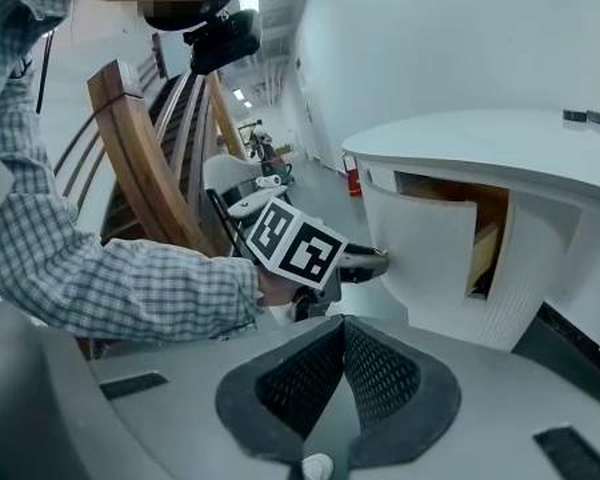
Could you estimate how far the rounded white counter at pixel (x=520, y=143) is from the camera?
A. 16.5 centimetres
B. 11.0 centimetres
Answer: B.
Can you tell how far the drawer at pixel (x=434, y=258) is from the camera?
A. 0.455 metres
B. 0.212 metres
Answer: B.
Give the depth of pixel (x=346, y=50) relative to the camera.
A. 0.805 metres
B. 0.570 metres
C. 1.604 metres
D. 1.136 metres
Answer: D.
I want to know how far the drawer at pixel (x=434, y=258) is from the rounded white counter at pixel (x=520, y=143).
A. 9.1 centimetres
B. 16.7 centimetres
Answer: B.
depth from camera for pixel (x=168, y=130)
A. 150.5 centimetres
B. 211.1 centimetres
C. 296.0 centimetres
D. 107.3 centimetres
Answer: D.
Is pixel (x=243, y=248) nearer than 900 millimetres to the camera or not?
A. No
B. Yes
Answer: A.
